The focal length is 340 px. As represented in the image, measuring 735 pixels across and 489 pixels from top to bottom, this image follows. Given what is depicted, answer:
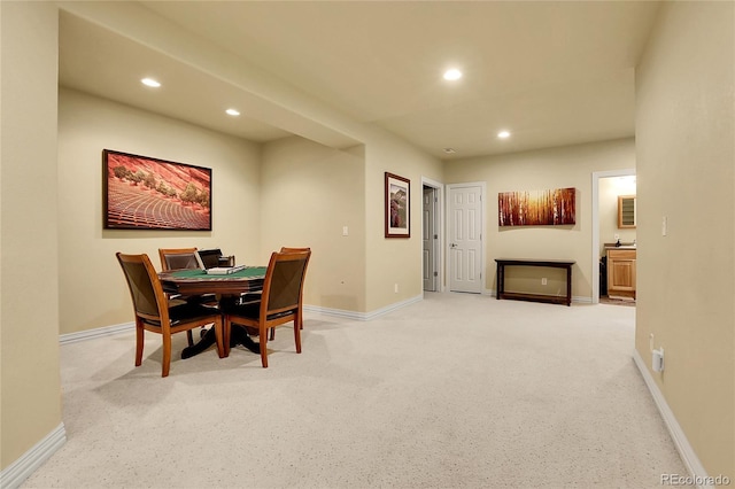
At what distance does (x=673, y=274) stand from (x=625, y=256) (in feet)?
15.2

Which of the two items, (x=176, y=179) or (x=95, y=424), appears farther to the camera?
(x=176, y=179)

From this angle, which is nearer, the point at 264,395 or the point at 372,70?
the point at 264,395

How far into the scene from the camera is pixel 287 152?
4.89 metres

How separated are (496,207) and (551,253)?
1158 millimetres

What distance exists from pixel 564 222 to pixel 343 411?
15.8 ft

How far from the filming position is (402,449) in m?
1.62

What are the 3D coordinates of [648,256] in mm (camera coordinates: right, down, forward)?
(1893, 81, 2285)

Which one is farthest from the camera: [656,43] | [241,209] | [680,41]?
[241,209]

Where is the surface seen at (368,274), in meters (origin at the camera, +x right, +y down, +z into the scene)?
(0.01, 0.38, 4.23)

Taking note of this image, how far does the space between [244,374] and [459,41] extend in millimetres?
2891

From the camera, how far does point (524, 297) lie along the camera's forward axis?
5.46m

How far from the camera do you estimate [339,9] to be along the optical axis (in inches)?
83.4

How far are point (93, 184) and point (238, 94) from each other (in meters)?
1.88

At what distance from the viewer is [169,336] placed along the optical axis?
96.9 inches

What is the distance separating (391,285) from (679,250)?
3348mm

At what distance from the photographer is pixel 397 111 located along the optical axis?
3.78 m

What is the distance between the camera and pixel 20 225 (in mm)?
1443

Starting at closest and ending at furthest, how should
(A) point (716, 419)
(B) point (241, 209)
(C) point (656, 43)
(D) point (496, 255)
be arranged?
(A) point (716, 419) → (C) point (656, 43) → (B) point (241, 209) → (D) point (496, 255)

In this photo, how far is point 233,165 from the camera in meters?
4.78

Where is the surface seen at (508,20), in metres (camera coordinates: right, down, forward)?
(0.91, -1.45, 2.19)

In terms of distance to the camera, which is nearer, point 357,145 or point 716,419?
point 716,419

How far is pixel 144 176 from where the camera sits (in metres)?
3.76
